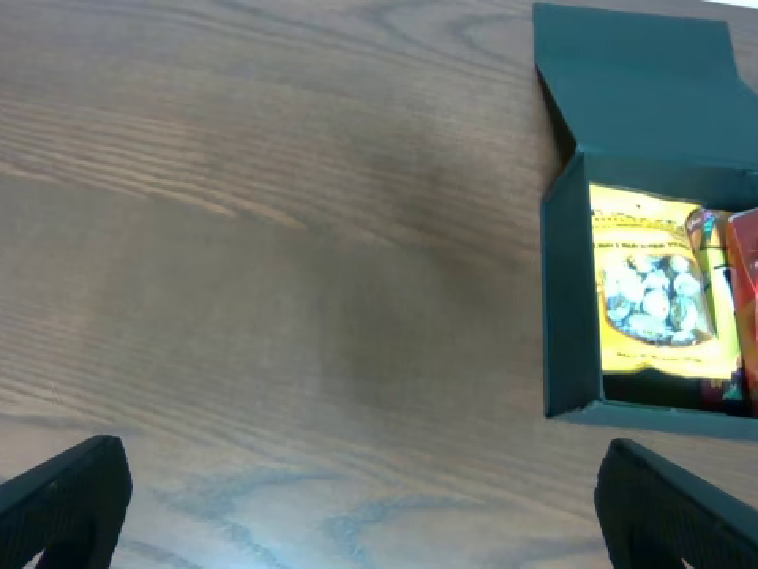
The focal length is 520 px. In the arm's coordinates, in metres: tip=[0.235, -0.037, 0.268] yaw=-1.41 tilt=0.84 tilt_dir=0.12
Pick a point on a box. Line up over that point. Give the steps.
Box: at (668, 131)
Spot straight below the gripper: (339, 486)
Gap right in the picture ≈ 0.252 m
Gap up in the picture ≈ 0.258 m
Picture right, in the arm's axes = (cos(yaw), sin(yaw)) = (cos(-1.41), sin(-1.41)) = (0.160, -0.987)
Picture up, in the arm's axes = (-sin(yaw), cos(yaw)) = (0.987, 0.160)
Move = gap right × picture right + gap up × picture up = 0.252 × (0.160, -0.987) + 0.258 × (0.987, 0.160) = (0.295, -0.207) m
New position = tip + move = (0.235, -0.037) + (0.295, -0.207) = (0.530, -0.244) m
Length of the move = √(0.295² + (-0.207)²) = 0.360 m
Lined up to begin with (within 0.02 m)? 0.360 ≥ 0.02, so no
